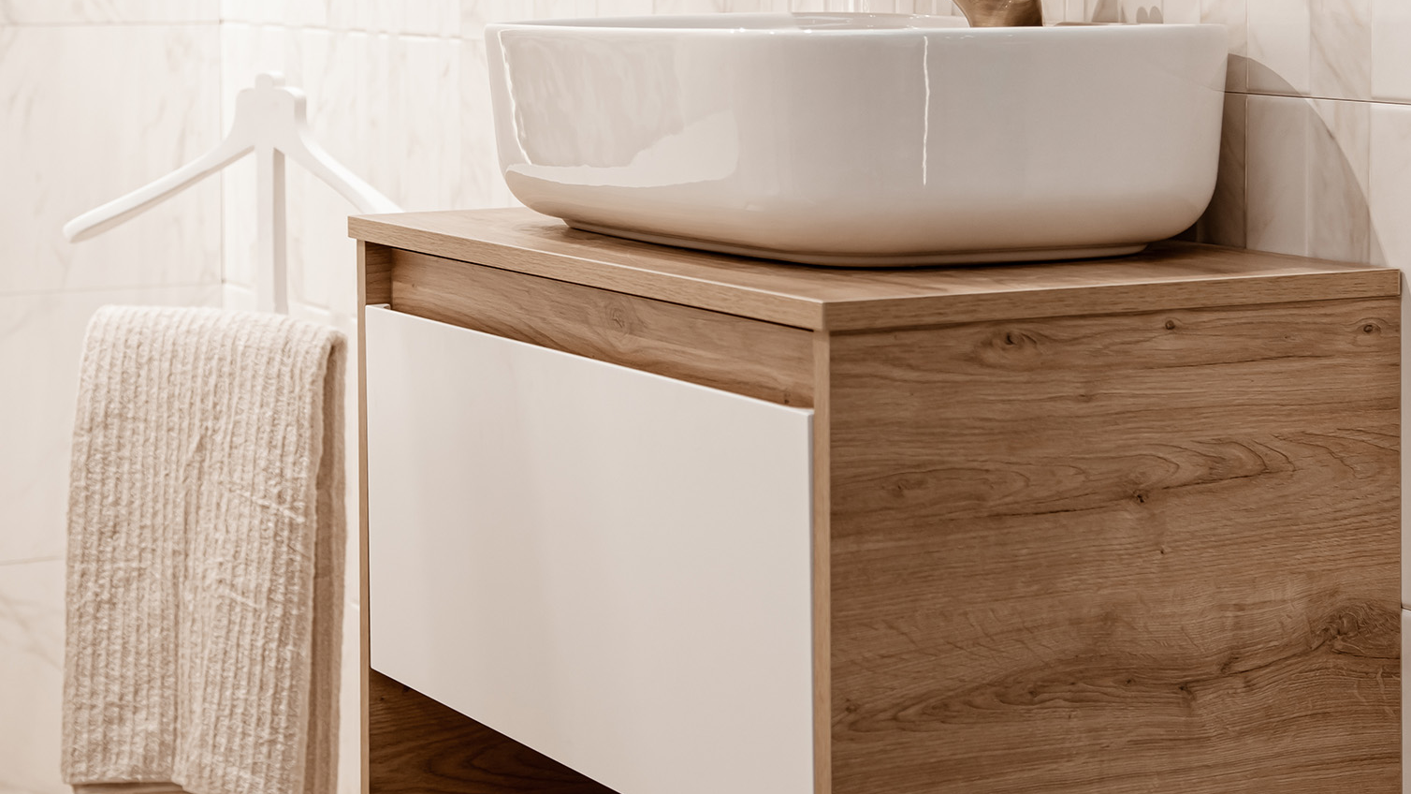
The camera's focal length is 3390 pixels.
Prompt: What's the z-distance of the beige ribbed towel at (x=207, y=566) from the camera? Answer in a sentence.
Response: From the viewpoint of this photo, the beige ribbed towel at (x=207, y=566) is 271 cm away.

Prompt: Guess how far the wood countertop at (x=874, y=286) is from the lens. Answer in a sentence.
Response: The camera sees the wood countertop at (x=874, y=286) at a depth of 199 cm.

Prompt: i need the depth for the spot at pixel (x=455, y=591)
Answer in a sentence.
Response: The distance from the camera to the spot at pixel (x=455, y=591) is 234 cm.

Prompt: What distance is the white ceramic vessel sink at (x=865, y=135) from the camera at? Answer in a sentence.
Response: The depth at the white ceramic vessel sink at (x=865, y=135) is 199 cm.

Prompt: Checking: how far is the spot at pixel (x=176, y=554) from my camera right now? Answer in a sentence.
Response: The z-distance from the camera to the spot at pixel (x=176, y=554) is 274 cm.

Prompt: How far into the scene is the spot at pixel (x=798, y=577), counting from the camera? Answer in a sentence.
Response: Measured from the camera, the spot at pixel (x=798, y=577) is 196 cm away.

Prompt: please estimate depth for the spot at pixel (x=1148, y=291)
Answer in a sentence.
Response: The depth of the spot at pixel (x=1148, y=291) is 201 cm.

